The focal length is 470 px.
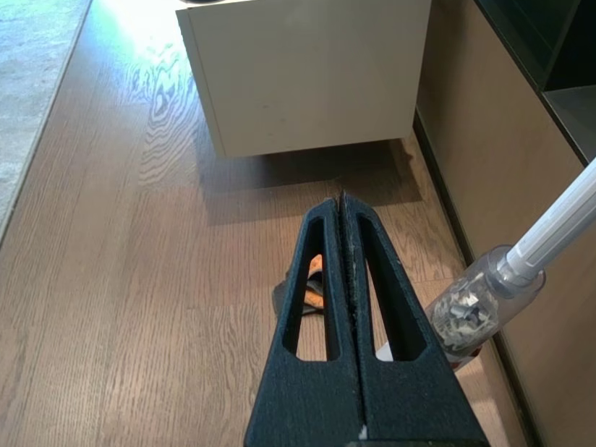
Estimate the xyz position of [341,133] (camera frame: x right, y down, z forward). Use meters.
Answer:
(0.079, -0.169, 0.870)

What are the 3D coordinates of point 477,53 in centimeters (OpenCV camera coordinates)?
(26.3, -25.1, 67.9)

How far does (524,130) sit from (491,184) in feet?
0.408

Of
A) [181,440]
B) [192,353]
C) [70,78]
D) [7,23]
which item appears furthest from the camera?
[7,23]

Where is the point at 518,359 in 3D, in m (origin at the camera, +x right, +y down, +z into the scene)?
(0.316, 0.195, 0.654)

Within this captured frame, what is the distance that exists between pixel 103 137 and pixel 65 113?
0.529 ft

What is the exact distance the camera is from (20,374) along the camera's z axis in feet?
2.497

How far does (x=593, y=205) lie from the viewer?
0.359 meters

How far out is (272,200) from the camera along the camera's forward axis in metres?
0.962

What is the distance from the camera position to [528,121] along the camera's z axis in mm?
560

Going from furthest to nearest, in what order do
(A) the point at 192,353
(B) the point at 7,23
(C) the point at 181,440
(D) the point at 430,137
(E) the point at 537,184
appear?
1. (B) the point at 7,23
2. (D) the point at 430,137
3. (A) the point at 192,353
4. (C) the point at 181,440
5. (E) the point at 537,184

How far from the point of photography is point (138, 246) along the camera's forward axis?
35.83 inches

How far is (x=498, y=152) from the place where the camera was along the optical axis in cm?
65.1

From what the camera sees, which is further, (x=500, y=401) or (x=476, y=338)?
(x=500, y=401)

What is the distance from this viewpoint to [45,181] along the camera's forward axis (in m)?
1.040

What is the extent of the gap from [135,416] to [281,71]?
59.3 cm

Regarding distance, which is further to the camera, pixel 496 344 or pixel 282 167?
pixel 282 167

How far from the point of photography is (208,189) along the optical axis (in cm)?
99.4

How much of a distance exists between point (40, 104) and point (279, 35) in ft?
2.718

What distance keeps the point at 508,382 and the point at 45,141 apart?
112.7 centimetres

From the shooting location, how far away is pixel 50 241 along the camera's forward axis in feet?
3.060

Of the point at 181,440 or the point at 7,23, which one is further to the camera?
the point at 7,23

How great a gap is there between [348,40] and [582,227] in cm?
48.0
